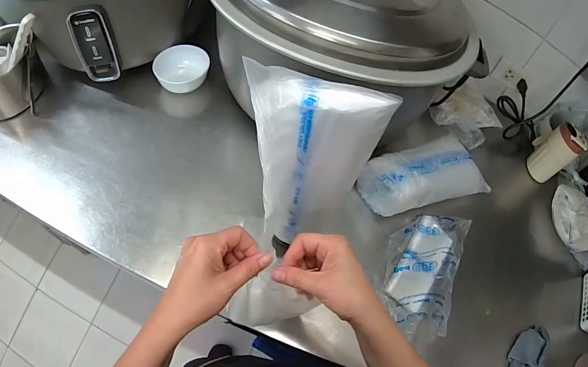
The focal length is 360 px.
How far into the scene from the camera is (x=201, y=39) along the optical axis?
28.06 inches

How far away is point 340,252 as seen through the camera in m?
0.335

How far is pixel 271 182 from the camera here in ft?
1.279

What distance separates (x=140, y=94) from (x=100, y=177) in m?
0.202

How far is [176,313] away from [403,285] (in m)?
0.365

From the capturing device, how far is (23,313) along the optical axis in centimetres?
106.4

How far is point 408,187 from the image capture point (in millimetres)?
524

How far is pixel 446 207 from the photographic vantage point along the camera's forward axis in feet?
2.045

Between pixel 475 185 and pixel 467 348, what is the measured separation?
0.288m

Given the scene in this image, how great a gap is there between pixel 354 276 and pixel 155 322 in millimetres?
189

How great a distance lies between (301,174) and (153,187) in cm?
29.7

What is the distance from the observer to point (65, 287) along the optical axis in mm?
1156

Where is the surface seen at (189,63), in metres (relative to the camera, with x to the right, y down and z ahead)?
(-0.195, -0.235, 0.646)

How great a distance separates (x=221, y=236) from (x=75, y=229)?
336 mm

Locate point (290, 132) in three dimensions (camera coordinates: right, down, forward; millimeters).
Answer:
(-2, -46, 326)

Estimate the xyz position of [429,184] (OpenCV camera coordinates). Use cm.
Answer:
(21.5, -0.1, 54.2)

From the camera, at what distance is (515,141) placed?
2.374 ft

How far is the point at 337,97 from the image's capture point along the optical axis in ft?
0.984
